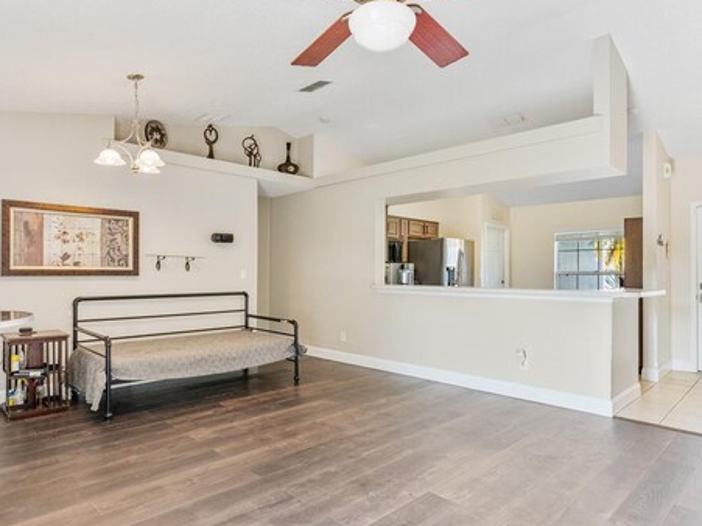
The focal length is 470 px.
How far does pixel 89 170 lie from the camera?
4534mm

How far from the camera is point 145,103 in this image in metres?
4.43

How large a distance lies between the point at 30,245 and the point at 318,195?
11.6 ft

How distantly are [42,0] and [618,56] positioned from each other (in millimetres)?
4363

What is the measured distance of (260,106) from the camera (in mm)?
5151

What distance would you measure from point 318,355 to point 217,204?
248 cm

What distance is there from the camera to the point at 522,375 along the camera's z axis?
14.9 feet

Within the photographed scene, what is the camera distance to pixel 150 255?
503 cm

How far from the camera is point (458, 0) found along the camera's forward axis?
3301 mm

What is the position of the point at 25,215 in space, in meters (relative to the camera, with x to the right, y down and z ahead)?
(-2.98, -0.43, 4.16)

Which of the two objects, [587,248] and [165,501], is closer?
[165,501]

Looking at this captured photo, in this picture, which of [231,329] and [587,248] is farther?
[587,248]

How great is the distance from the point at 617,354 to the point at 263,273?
4.97m

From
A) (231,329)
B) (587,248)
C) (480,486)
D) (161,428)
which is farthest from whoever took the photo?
(587,248)

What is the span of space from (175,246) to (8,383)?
2077mm

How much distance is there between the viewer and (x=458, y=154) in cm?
480

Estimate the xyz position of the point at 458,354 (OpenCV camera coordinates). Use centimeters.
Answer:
(115, 98, 503)

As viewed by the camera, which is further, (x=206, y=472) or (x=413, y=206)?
(x=413, y=206)

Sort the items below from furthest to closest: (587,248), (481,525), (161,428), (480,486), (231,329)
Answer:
(587,248) → (231,329) → (161,428) → (480,486) → (481,525)

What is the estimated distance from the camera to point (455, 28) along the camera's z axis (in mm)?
3742

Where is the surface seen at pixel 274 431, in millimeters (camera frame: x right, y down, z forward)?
(-579, 1276, 3463)

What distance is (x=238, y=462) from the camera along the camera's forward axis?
2.90 m

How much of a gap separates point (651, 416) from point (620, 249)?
427cm
